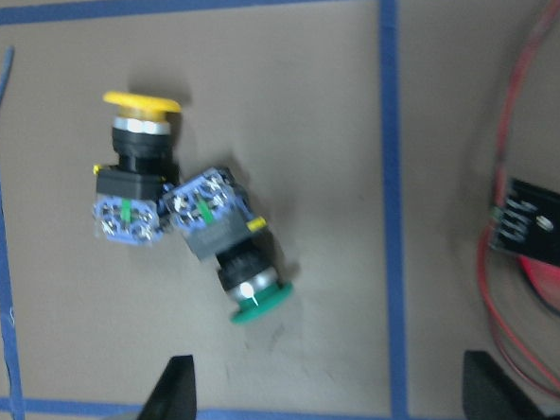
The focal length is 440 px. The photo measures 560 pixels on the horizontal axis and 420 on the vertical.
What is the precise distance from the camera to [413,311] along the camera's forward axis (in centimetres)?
24.5

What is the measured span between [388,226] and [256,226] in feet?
0.240

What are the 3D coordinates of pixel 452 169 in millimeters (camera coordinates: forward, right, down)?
(233, 93, -22)

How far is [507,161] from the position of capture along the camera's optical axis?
229 millimetres

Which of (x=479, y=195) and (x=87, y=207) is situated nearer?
(x=479, y=195)

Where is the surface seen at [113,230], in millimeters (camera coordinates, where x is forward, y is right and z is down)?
(246, -92, 11)

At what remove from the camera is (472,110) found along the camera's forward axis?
0.749ft

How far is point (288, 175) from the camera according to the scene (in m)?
0.247

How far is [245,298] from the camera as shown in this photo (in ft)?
0.794

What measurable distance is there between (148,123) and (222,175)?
48 mm

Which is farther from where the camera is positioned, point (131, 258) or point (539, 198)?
point (131, 258)

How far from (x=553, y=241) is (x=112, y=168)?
0.783 ft

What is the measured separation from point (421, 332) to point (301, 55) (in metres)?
0.169

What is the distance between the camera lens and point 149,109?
0.775ft

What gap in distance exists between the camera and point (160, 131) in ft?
0.783

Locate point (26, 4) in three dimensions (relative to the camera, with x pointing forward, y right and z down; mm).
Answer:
(257, -149, -121)

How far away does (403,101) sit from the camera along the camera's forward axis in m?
0.234

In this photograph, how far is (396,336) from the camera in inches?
9.79

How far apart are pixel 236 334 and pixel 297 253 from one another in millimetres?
62

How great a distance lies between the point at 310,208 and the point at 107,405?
18.1 centimetres

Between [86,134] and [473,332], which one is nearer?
[473,332]
